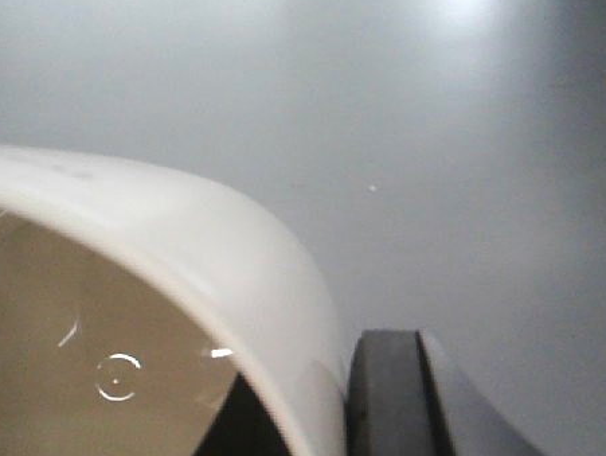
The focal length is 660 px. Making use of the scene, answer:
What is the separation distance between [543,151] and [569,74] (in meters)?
0.259

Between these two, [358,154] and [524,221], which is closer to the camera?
[524,221]

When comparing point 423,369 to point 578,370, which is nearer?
point 423,369

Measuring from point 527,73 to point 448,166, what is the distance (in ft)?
1.157

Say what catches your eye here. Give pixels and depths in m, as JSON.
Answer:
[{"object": "white bin", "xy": [180, 236], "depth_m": 0.098}, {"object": "grey floor", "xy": [448, 100], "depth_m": 1.567}]

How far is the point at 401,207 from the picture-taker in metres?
1.403

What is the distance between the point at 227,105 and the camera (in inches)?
66.41

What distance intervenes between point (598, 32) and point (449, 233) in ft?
2.368

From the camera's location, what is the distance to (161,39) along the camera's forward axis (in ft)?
6.245

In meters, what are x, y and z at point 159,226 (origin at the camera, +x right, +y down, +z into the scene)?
(-0.020, 0.000, 0.096)

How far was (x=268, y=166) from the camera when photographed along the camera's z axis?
1.537 meters

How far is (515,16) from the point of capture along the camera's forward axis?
5.629 feet

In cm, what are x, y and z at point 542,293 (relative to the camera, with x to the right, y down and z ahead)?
(44.5, 12.3, 123.0)

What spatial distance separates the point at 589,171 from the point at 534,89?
0.274 meters

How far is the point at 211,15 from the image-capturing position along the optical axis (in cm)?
194.2

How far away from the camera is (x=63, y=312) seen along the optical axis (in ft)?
0.565

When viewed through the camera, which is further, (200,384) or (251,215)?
(200,384)

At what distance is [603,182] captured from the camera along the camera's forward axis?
1352 millimetres
